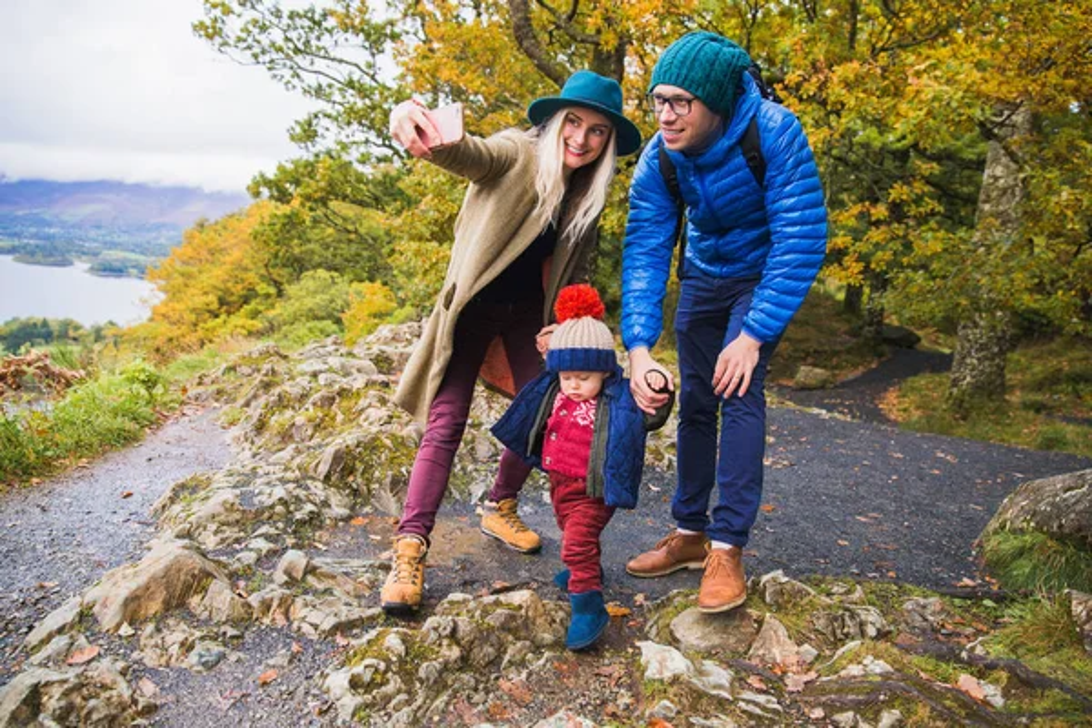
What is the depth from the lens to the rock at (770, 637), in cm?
240.3
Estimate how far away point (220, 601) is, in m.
2.53
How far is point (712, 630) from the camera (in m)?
2.50
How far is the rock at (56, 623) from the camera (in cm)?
237.9
